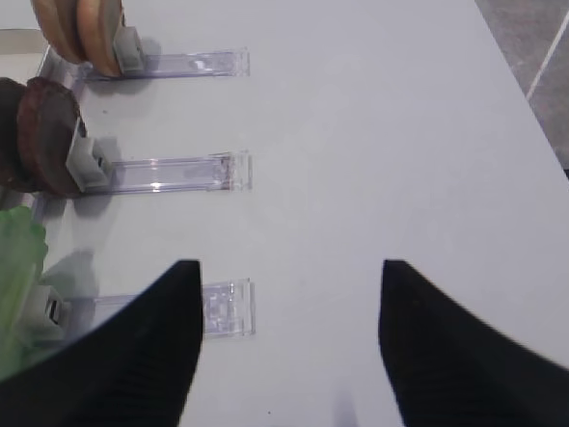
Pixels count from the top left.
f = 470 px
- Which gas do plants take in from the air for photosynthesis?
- Carbon dioxide
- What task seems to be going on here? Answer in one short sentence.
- A gripper seems to be about to handle toy-like burger ingredients held in a rack.
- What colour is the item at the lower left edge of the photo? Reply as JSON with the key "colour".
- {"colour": "green"}
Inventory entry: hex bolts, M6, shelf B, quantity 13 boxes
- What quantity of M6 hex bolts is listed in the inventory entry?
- 13 boxes
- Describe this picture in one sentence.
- Rows of what look like burger ingredients sit at the left of a mostly empty white surface with three clear plastic strips, and two dark, blurry gripper fingers reach in from the bottom.
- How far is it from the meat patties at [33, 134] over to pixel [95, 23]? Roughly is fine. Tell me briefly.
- roughly 14 centimetres
